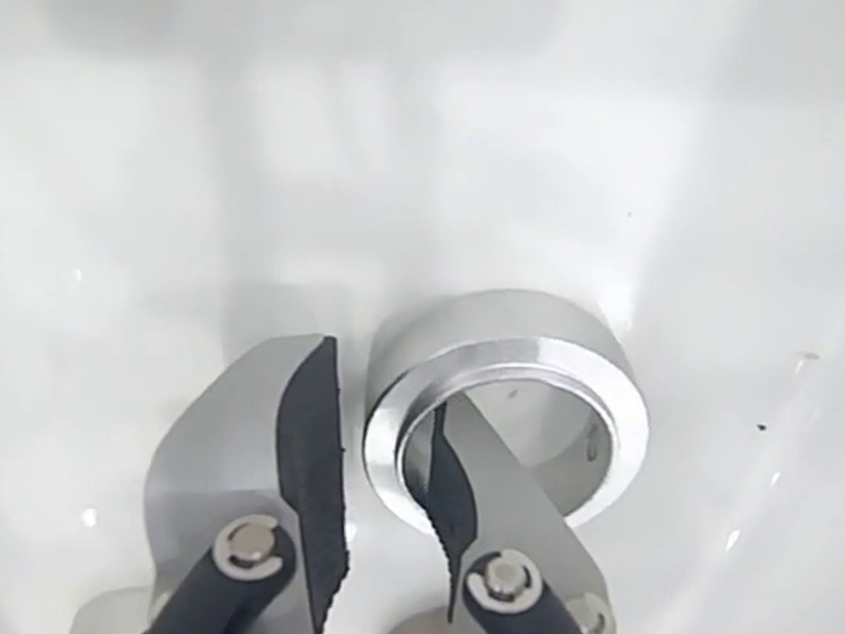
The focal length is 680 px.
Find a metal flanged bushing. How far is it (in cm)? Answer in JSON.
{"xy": [541, 366], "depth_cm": 11.0}
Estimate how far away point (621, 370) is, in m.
0.110
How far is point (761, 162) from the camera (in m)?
0.098
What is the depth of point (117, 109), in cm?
9.5
